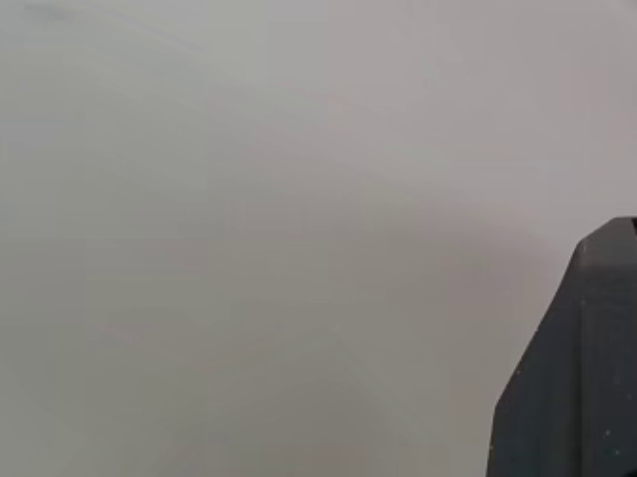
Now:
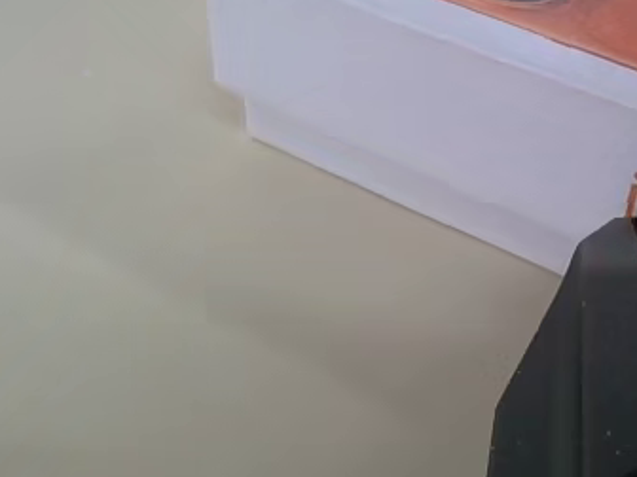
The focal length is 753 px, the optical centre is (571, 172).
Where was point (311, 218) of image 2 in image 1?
out of view
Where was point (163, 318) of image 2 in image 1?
out of view
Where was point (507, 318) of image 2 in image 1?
out of view
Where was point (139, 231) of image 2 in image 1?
out of view
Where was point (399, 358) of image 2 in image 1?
out of view
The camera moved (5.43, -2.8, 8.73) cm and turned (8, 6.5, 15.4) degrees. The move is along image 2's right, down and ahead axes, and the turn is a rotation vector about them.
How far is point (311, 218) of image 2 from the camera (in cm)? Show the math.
Match in image 1: out of view, so can't triangulate
Depth ≈ 12.9 cm
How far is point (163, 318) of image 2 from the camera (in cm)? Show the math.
Match in image 1: out of view, so can't triangulate
Depth ≈ 10.8 cm
